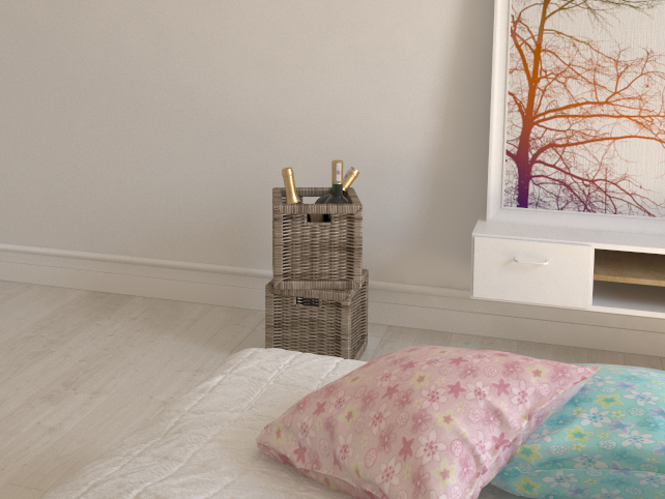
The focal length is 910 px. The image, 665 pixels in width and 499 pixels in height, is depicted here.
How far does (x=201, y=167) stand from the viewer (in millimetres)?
3447

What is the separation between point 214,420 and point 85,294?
7.59ft

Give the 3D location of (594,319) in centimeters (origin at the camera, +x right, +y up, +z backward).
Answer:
(87, -22, -322)

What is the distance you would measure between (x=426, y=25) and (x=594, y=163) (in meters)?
0.71

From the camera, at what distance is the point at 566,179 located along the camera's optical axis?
299cm

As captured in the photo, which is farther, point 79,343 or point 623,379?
point 79,343

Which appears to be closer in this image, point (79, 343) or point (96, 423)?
point (96, 423)

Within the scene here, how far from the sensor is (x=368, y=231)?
3.34 m

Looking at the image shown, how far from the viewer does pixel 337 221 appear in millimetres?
2870

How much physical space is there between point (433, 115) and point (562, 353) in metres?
0.90

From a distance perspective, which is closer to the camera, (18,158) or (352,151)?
(352,151)

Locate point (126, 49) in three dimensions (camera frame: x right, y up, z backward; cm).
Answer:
(-79, 76, -340)

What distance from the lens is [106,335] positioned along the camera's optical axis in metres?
3.23

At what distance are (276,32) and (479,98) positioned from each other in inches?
29.9

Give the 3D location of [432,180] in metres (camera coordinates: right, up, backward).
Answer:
(0.35, 0.24, -3.24)

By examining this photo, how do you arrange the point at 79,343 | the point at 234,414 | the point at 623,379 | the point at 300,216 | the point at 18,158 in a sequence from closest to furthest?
the point at 623,379, the point at 234,414, the point at 300,216, the point at 79,343, the point at 18,158

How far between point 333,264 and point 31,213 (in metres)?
1.47

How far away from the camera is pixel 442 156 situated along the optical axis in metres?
3.21

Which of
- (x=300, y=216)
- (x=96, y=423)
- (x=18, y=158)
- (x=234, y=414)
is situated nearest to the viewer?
(x=234, y=414)

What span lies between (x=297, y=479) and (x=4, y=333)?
2186 millimetres

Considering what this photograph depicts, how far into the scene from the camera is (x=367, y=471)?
1.23m

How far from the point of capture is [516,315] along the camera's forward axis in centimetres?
328

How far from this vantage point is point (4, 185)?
3693 mm
